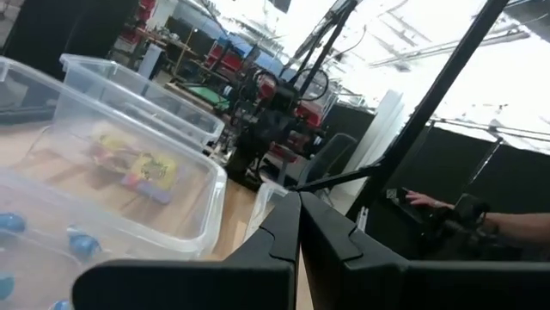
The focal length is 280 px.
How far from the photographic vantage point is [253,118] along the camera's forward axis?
602mm

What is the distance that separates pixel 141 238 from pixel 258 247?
0.413 ft

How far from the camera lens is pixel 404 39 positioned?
3.929m

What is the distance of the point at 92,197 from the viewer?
391 millimetres

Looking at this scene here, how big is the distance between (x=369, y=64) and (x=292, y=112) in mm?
4122

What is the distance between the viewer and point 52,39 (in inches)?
95.01

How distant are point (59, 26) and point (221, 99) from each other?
1.614m

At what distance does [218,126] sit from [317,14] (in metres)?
4.330

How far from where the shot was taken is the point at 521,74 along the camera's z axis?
2752mm

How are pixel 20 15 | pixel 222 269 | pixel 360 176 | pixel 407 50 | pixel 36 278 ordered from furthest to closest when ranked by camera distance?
pixel 407 50 > pixel 20 15 > pixel 360 176 > pixel 36 278 > pixel 222 269

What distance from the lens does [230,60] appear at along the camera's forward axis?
4.284 metres

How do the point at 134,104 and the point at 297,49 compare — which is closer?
the point at 134,104

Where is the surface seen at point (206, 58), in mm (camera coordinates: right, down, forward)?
(-1075, -1498, 4236)

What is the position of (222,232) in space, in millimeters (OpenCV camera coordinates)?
(-97, 133, 489)

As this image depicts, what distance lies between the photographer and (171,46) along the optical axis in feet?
13.937

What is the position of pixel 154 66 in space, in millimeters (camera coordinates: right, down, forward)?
(-1490, -1097, 3358)

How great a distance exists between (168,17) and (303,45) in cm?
215.0

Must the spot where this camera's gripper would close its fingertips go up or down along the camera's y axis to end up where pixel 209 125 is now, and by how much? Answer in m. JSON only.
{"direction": "up", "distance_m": 0.085}

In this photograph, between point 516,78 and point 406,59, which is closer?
point 516,78

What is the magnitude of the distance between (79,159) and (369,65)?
4.480 m

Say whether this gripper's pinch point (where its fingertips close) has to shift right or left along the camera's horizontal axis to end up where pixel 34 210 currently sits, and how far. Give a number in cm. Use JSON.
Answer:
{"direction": "left", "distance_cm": 15.5}

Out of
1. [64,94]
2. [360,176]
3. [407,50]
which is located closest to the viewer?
[64,94]

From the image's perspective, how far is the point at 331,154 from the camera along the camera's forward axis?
246.5cm

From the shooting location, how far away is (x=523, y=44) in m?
2.765

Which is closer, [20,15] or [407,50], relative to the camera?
[20,15]

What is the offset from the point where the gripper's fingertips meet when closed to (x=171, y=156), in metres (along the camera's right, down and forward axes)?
(-0.141, -0.020, 0.236)

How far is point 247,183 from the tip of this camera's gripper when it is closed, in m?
0.671
